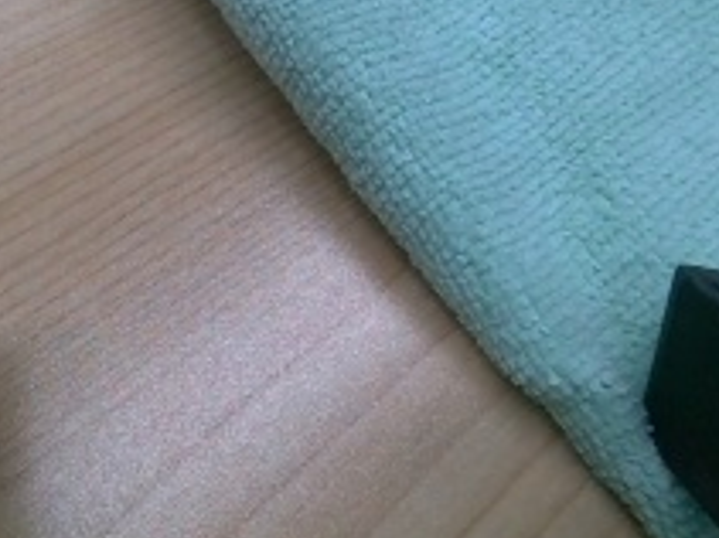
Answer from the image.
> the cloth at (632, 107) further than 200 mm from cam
no
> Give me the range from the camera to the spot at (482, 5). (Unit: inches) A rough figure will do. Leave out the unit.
5
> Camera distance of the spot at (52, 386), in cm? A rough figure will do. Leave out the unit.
9
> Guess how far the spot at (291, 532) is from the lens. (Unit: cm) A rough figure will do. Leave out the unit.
9
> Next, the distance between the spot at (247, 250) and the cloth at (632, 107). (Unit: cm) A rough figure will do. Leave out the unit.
6
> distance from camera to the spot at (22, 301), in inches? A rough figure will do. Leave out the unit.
4
